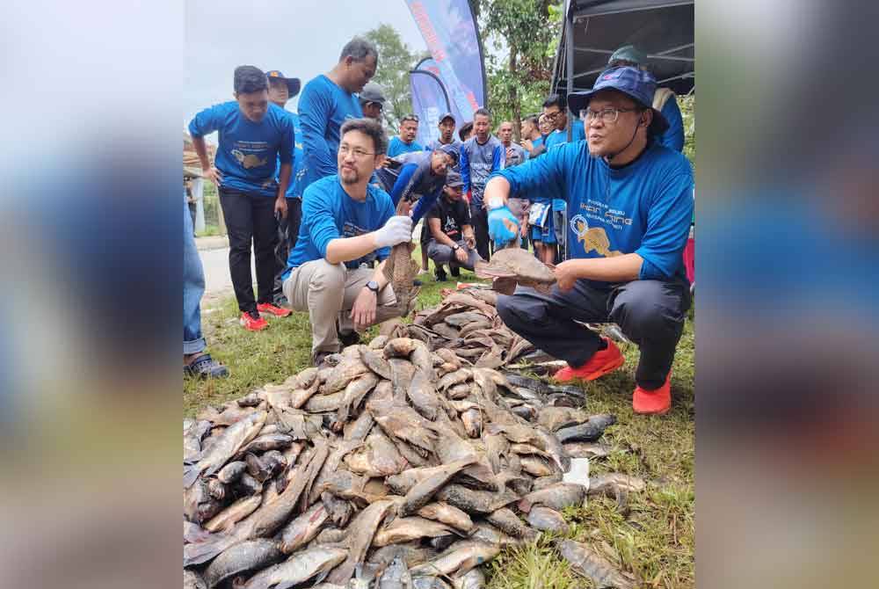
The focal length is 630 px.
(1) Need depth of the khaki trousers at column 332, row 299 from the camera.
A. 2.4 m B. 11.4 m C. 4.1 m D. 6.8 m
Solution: A
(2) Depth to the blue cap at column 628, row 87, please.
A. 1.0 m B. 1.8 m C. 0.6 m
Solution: B
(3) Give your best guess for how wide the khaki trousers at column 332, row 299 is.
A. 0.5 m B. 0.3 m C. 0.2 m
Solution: A
